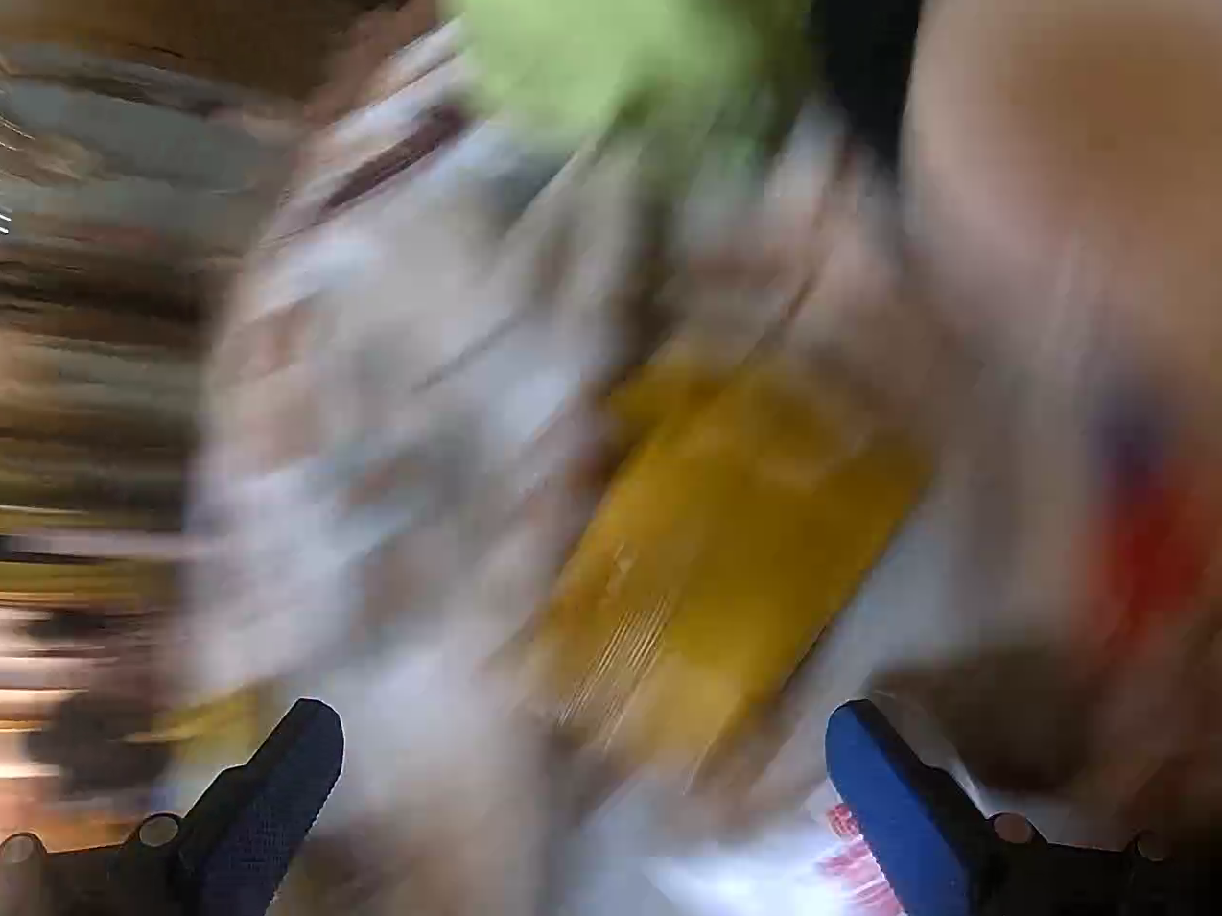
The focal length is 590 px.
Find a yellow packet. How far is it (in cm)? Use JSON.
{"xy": [719, 547], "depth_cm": 11.7}
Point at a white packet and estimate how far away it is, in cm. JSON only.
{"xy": [758, 911], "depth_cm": 12.2}
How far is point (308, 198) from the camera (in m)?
0.33
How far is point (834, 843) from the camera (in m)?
0.11
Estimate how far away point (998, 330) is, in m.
0.07
